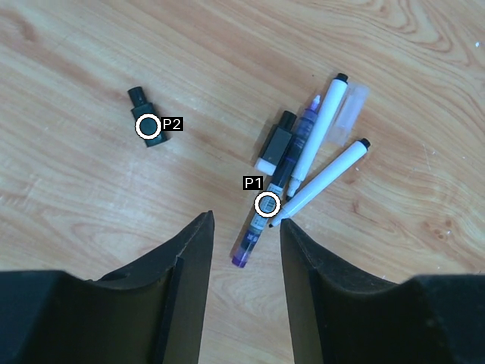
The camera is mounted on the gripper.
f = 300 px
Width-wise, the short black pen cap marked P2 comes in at 13 millimeters.
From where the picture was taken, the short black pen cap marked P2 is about 167 millimeters away.
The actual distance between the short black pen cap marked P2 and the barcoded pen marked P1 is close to 85 millimeters.
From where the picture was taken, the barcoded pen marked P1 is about 187 millimeters away.
